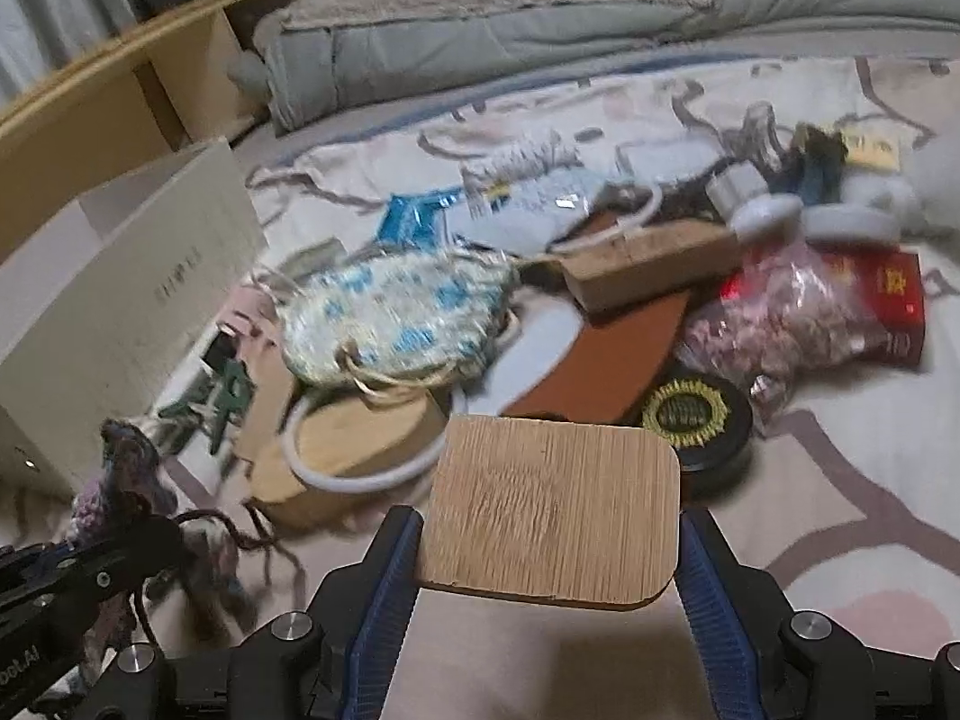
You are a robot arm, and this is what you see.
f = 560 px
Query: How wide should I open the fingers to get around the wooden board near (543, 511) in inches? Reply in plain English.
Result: It's about 2.1 inches across.
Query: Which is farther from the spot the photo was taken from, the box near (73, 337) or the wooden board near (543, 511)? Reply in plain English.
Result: The box is further away.
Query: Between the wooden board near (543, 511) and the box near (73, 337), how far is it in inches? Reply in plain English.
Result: I'd say 12.9 inches.
